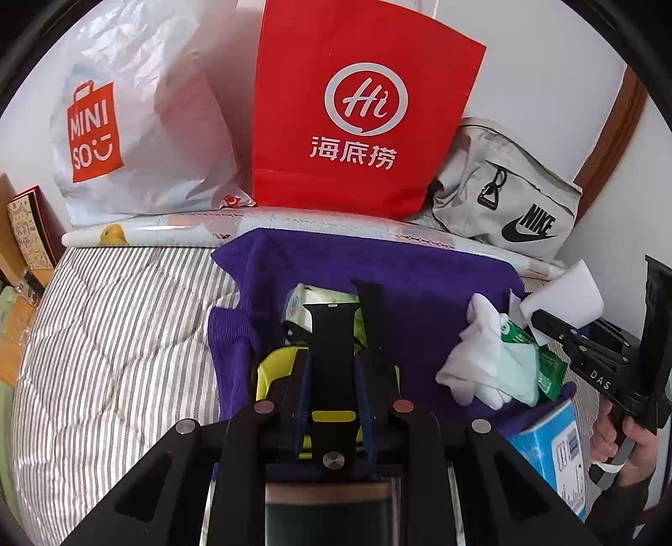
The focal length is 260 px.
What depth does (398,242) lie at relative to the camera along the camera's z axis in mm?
262

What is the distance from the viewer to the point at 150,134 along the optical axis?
14.9 cm

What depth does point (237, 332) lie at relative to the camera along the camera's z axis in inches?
6.59

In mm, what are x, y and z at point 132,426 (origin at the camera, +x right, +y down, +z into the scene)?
(-160, 109, 139)

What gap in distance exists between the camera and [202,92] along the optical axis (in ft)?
0.56

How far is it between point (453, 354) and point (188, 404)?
23.6 cm

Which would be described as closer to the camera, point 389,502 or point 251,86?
point 389,502

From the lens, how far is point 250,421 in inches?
2.76

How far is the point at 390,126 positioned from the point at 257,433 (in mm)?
285

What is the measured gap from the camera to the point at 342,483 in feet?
0.36

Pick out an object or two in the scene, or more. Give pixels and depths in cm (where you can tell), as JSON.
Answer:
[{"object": "blue box", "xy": [550, 445]}, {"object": "red paper bag", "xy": [357, 109], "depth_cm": 21.3}, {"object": "purple towel", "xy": [420, 286], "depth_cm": 27.4}, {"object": "long roll", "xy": [168, 225], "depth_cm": 22.1}, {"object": "striped bed", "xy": [118, 336], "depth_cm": 17.7}, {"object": "white plastic bag", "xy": [139, 126], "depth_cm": 13.8}]

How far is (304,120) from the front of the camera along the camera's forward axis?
0.22 m

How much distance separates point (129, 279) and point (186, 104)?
0.606ft

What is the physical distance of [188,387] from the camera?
174 millimetres

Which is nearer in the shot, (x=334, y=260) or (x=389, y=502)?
(x=389, y=502)

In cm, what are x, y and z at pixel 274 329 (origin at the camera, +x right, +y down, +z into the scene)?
(-4.2, 2.8, 18.4)
